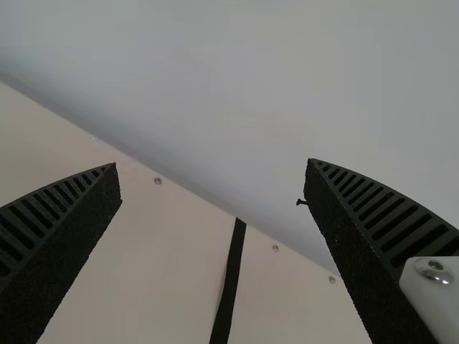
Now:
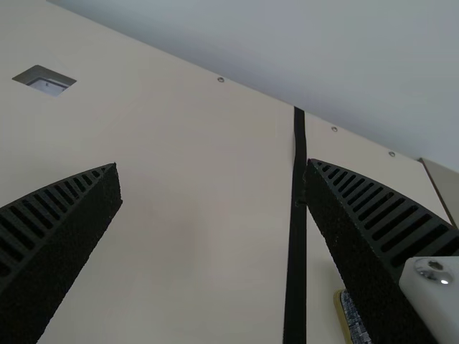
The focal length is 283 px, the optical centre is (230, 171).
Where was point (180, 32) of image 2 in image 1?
[121, 118]
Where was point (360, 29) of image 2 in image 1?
[312, 154]
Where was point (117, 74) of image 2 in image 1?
[22, 174]
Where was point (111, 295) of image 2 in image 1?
out of view
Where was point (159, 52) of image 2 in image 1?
[91, 140]
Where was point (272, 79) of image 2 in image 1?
[217, 183]
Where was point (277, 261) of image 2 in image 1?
out of view
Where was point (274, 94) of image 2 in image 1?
[218, 198]
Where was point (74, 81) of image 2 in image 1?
out of view
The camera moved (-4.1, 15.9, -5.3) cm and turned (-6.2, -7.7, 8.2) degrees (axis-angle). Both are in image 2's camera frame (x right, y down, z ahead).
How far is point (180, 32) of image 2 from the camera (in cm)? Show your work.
In image 1: (121, 118)
Lens distortion: small
Without the rotation = (121, 118) rotated by (6.2, 7.7, -8.2) degrees = (152, 102)
Disparity in y = 102 - 32 = 70 px
Pixels from centre = 102 - 171 = -69 px
Depth = (focal length * move down - pixels from centre * move ahead) / disparity = (283 * 15.9 - (-69) * (-5.3)) / 70 = (4499.7 - 365.7) / 70 = 4134 / 70 = 59.1 cm
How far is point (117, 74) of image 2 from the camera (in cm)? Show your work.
In image 1: (22, 174)
Lens distortion: small
Without the rotation = (22, 174) rotated by (6.2, 7.7, -8.2) degrees = (76, 169)
Disparity in y = 169 - 74 = 95 px
Pixels from centre = 169 - 171 = -2 px
Depth = (focal length * move down - pixels from centre * move ahead) / disparity = (283 * 15.9 - (-2) * (-5.3)) / 95 = (4499.7 - 10.6) / 95 = 4489.1 / 95 = 47.3 cm
